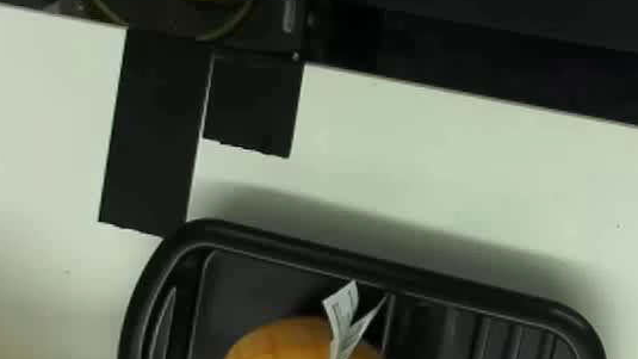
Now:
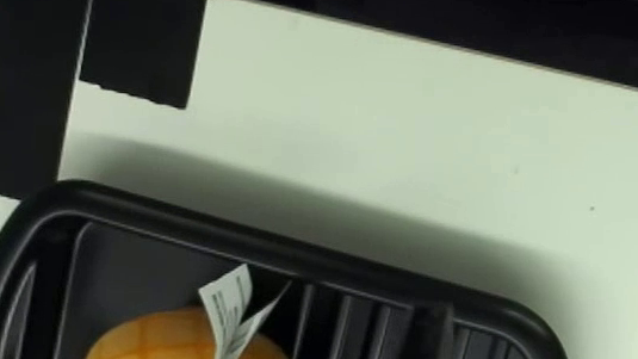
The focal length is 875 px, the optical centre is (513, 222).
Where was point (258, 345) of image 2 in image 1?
[361, 343]
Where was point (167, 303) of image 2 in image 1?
[283, 313]
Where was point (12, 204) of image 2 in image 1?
[156, 240]
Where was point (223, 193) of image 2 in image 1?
[320, 224]
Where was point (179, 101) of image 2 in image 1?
[283, 152]
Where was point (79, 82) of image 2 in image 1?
[202, 140]
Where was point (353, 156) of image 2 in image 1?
[424, 191]
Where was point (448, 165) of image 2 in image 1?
[501, 195]
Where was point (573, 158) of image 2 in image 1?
[601, 186]
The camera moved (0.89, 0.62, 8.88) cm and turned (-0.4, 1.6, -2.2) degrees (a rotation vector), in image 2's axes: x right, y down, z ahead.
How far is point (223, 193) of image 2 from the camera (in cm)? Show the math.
Same point in image 1: (320, 224)
Lens distortion: small
Without the rotation = (320, 224) rotated by (0.4, -1.6, 2.2) degrees = (294, 210)
Parallax in x = 294 - 223 = 71 px
Pixels from centre = 294 - 513 = -219 px
Depth = (focal length × move right - pixels from centre × move ahead) / parallax = (875 × 0.89 - (-219) × 8.88) / 71 = (778.75 - (-1944.72)) / 71 = 2723.47 / 71 = 38.4 cm
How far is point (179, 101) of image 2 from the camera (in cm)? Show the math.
Same point in image 1: (283, 152)
Lens distortion: small
Without the rotation = (283, 152) rotated by (0.4, -1.6, 2.2) degrees = (260, 136)
Parallax in x = 260 - 179 = 81 px
Pixels from centre = 260 - 513 = -253 px
Depth = (focal length × move right - pixels from centre × move ahead) / parallax = (875 × 0.89 - (-253) × 8.88) / 81 = (778.75 - (-2246.64)) / 81 = 3025.39 / 81 = 37.4 cm
